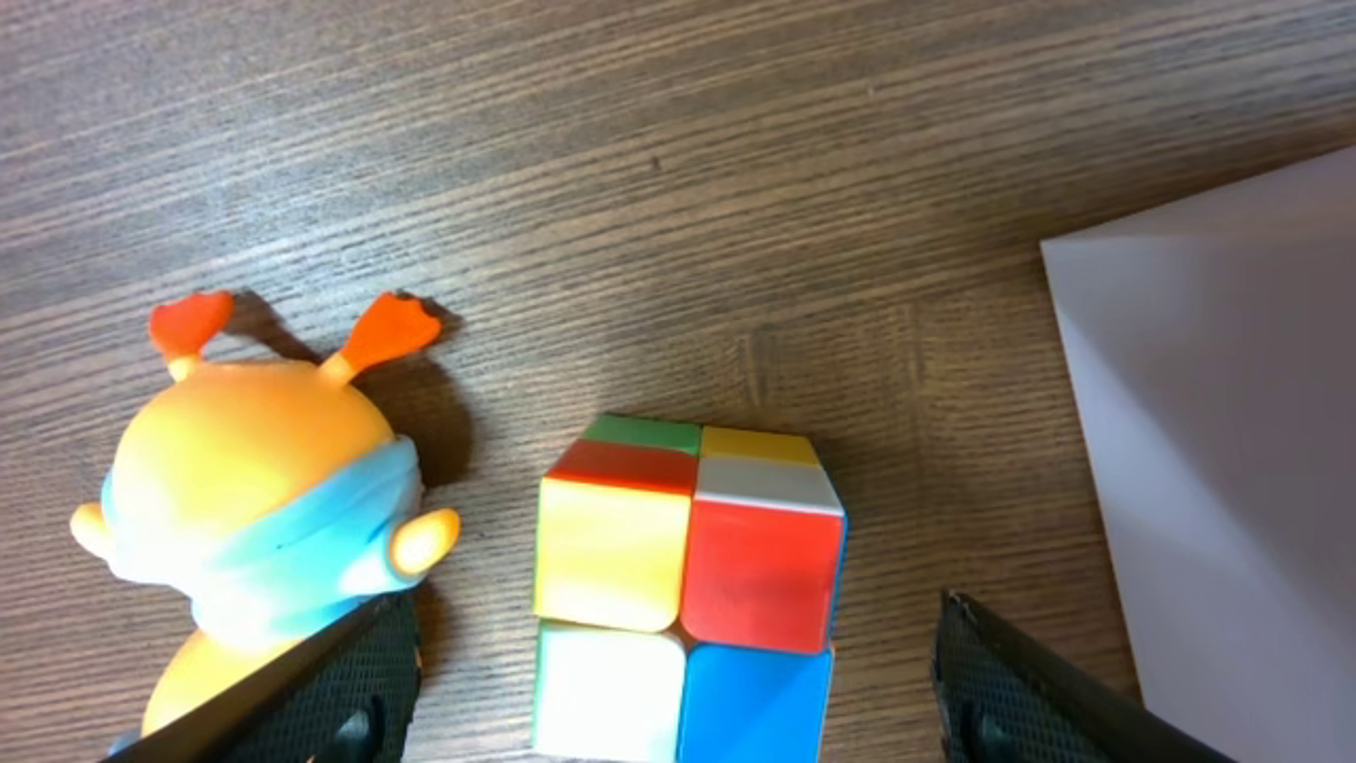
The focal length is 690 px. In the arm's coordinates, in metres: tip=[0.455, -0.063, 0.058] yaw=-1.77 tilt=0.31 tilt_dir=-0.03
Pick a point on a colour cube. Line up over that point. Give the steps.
Colour cube: at (689, 520)
Spot straight below the gripper: (678, 575)
Error right in the image: about 0.002 m
Error up in the image: about 0.010 m
Image right, in the arm's axes = (cos(yaw), sin(yaw)) = (cos(-1.77), sin(-1.77)) = (-0.198, -0.980)
Image up, in the arm's axes = (-sin(yaw), cos(yaw)) = (0.980, -0.198)
Move = error right * image right + error up * image up = 0.002 * (-0.198, -0.980) + 0.010 * (0.980, -0.198) = (0.009, -0.004) m
Goal = tip + move = (0.455, -0.063) + (0.009, -0.004) = (0.464, -0.067) m
Distance to move = sqrt(0.009^2 + (-0.004)^2) = 0.010 m
Lined up to begin with (within 0.02 m)? 0.010 < 0.02, so yes
